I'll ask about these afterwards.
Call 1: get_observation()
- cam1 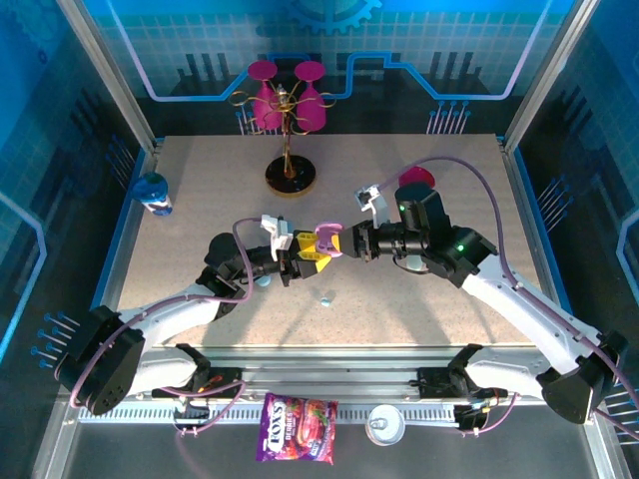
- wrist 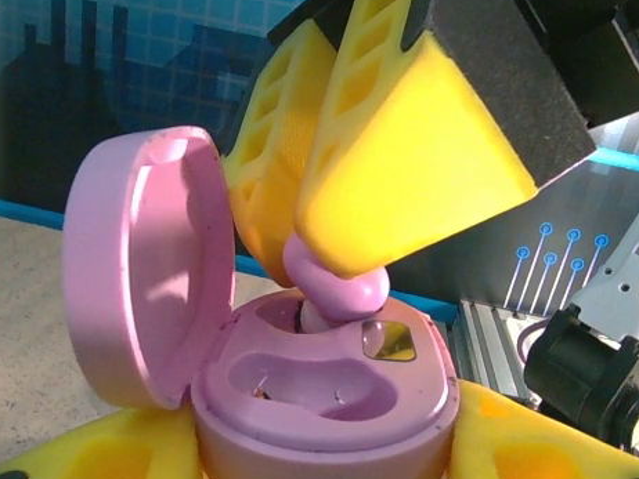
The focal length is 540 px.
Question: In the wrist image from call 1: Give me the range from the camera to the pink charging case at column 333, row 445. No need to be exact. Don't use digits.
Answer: sixty-five millimetres

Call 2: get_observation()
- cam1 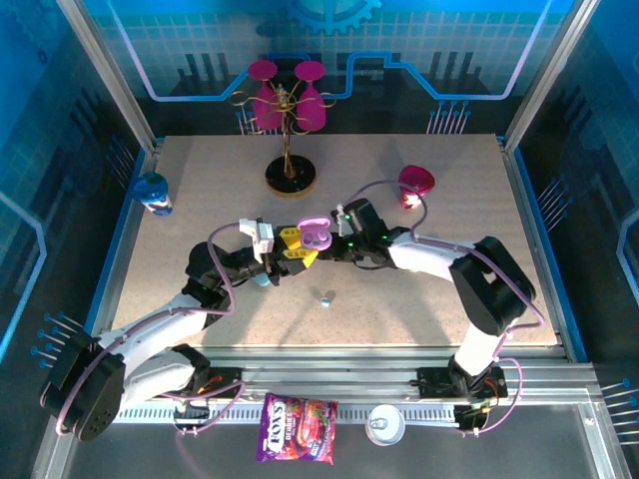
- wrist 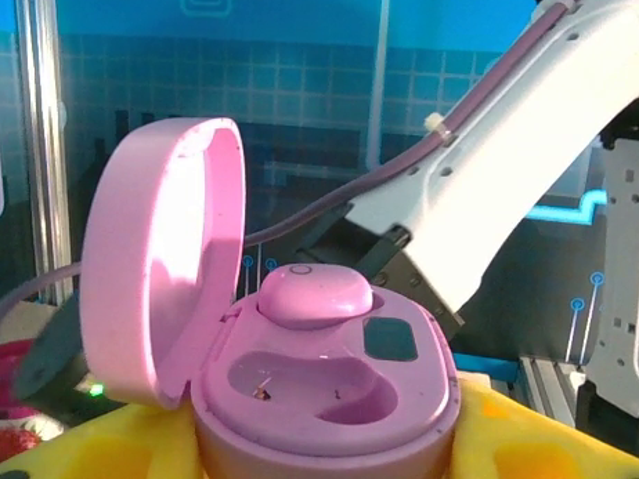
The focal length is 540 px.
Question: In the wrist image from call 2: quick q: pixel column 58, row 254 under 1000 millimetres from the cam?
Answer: yep

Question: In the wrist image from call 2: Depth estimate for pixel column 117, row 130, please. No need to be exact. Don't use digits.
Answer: eight hundred five millimetres

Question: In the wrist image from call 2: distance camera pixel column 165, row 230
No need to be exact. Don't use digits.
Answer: eighty-seven millimetres

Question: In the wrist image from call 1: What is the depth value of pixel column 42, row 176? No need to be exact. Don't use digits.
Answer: seven hundred eighty-six millimetres

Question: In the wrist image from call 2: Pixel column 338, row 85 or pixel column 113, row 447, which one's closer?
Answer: pixel column 113, row 447

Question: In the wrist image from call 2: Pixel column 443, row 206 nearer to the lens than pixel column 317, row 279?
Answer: nope

